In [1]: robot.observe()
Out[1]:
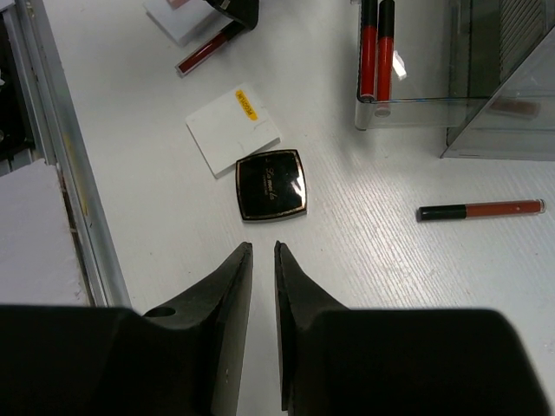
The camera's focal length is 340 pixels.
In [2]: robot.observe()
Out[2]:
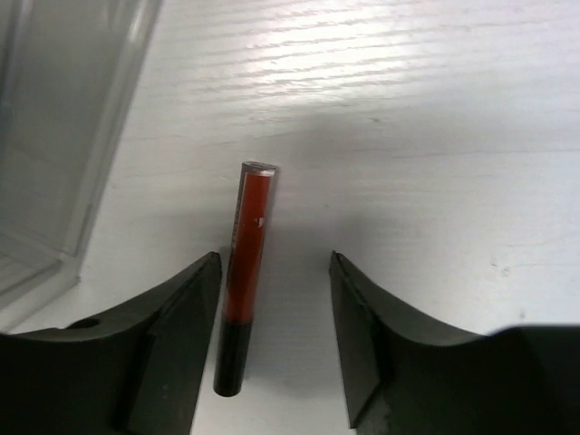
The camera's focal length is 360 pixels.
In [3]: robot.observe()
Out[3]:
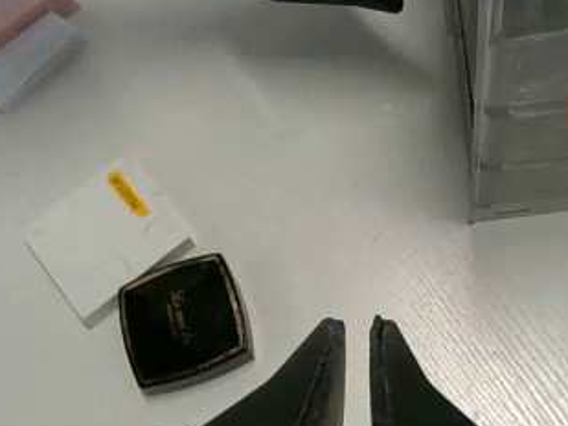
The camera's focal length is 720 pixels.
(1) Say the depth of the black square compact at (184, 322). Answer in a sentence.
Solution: The distance between the lens and the black square compact at (184, 322) is 0.392 metres.
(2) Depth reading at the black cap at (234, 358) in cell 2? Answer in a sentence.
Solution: The camera depth at the black cap at (234, 358) in cell 2 is 0.154 metres.
